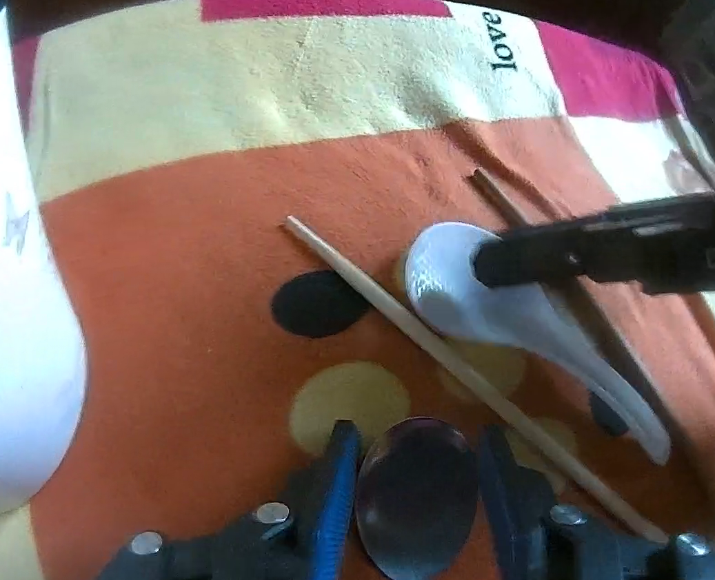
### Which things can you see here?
White spoon, two chopsticks, dark spoon-like piece, patterned cloth, white object, black gripper parts

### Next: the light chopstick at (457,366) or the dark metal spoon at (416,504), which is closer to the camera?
The dark metal spoon

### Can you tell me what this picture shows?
A white spoon, two chopsticks and a dark, shiny spoon-like piece are seen over a colourful patterned cloth, with black gripper parts and a white object at the edges.

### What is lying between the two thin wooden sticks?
The white spoon

